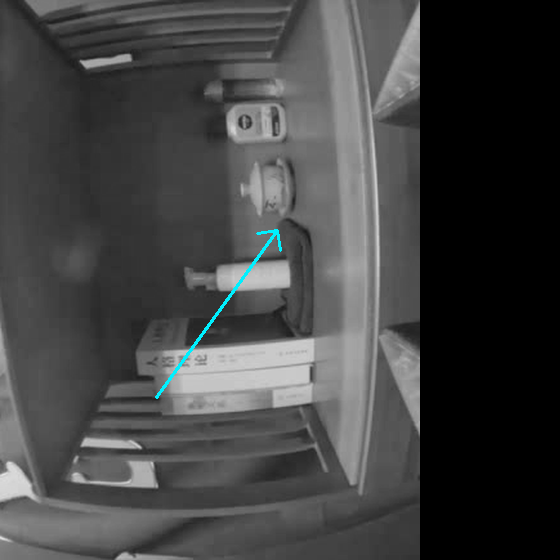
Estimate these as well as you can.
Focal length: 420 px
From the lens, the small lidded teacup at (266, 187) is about 58.5 centimetres away.
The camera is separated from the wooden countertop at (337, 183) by 39.9 centimetres.
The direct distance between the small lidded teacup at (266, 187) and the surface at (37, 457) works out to 49.9 centimetres.
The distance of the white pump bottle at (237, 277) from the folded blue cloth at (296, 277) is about 12.9 centimetres.
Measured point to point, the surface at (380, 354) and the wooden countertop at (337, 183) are 18.0 centimetres apart.
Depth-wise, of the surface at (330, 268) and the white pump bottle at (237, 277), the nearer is the surface at (330, 268).
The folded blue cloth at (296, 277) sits 54.5 centimetres from the camera.
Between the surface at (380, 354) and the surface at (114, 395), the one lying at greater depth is the surface at (114, 395).
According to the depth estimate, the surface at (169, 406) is 57.2 centimetres from the camera.
